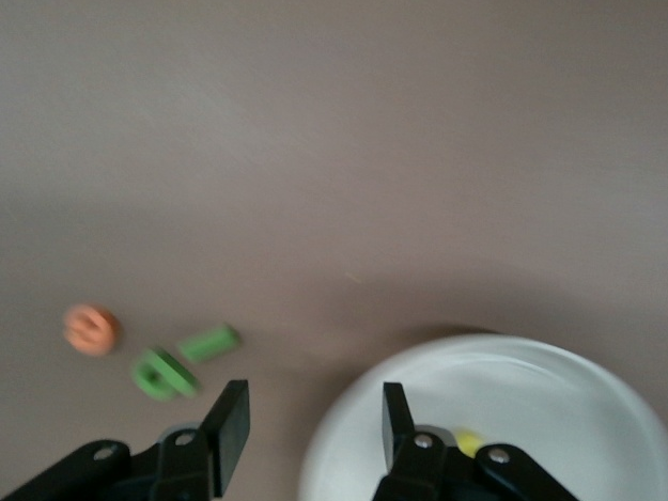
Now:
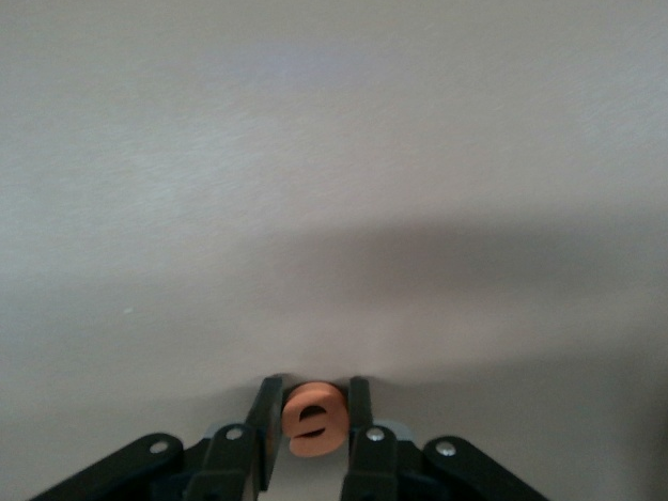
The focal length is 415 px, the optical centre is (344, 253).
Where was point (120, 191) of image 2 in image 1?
[30, 139]
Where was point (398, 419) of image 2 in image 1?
[157, 337]
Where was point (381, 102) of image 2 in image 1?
[202, 141]
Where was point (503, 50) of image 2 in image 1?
[282, 137]
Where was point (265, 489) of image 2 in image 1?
on the gripper
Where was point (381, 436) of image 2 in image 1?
on the gripper
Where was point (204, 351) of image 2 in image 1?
[52, 256]
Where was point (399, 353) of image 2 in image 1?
[169, 296]
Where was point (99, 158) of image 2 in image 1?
[23, 114]
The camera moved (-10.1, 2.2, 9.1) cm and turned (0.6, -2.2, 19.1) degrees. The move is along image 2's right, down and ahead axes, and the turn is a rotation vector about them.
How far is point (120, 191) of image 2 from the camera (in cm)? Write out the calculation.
Match in image 1: (30, 139)
Lens distortion: small
With the camera's turn undone = (30, 139) rotated by (-0.6, 2.2, -19.1) degrees = (36, 250)
Shift in x = 36 − 120 = -84 px
Pixels from centre = 36 − 344 = -308 px
Depth = (focal length × move right − pixels from centre × move ahead) ÷ shift = (415 × (-10.1) − (-308) × 9.1) ÷ (-84) = (-4191.5 − (-2802.8)) ÷ (-84) = -1388.7 ÷ (-84) = 16.5 cm
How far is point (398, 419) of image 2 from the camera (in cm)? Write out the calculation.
Match in image 1: (157, 337)
Lens distortion: small
With the camera's turn undone = (157, 337) rotated by (-0.6, 2.2, -19.1) degrees = (213, 394)
Shift in x = 213 − 398 = -185 px
Pixels from centre = 213 − 344 = -131 px
Depth = (focal length × move right − pixels from centre × move ahead) ÷ shift = (415 × (-10.1) − (-131) × 9.1) ÷ (-185) = (-4191.5 − (-1192.1)) ÷ (-185) = -2999.4 ÷ (-185) = 16.2 cm
